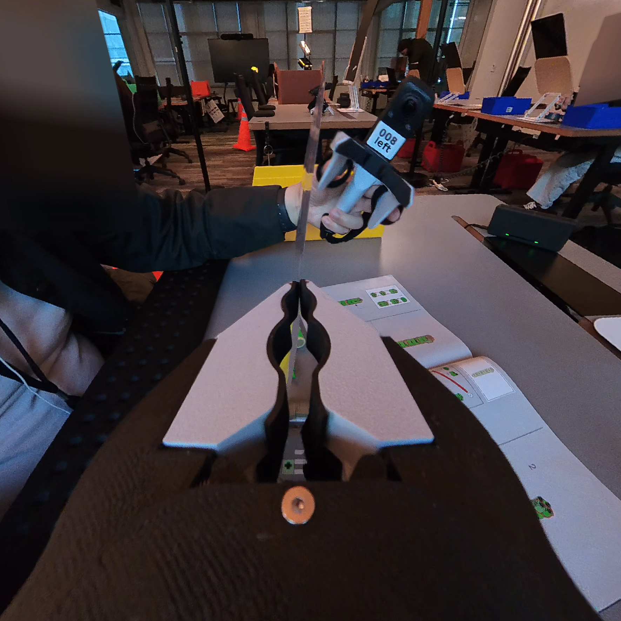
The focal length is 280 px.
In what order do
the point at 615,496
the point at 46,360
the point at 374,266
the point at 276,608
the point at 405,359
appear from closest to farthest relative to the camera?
1. the point at 276,608
2. the point at 405,359
3. the point at 615,496
4. the point at 46,360
5. the point at 374,266

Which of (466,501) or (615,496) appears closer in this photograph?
(466,501)

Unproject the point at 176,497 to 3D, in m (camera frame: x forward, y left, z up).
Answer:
(0.051, 0.024, -0.034)

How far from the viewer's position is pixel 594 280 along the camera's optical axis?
1.541ft

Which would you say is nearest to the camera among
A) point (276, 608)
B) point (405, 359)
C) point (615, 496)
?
point (276, 608)

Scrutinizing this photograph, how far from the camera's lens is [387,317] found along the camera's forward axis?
15.69 inches

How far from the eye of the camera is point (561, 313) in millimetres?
406

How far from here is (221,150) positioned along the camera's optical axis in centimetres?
474.0

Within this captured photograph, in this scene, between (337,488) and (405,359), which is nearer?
(337,488)

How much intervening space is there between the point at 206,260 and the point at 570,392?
0.509 m

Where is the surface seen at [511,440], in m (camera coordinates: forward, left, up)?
(0.262, -0.182, -0.117)

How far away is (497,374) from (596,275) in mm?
356

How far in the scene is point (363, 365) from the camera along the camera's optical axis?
85mm

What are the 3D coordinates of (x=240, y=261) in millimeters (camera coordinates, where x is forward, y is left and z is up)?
(525, 132, 93)

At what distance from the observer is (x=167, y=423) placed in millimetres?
68

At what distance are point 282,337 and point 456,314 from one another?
14.52 inches

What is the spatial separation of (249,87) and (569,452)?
5.635 metres

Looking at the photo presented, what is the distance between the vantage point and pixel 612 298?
0.432 metres

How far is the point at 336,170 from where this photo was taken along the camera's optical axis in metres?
0.302

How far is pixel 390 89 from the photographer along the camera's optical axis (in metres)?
4.840

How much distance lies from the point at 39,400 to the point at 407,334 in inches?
17.00

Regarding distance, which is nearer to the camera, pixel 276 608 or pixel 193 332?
pixel 276 608

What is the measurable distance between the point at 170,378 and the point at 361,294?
15.08 inches
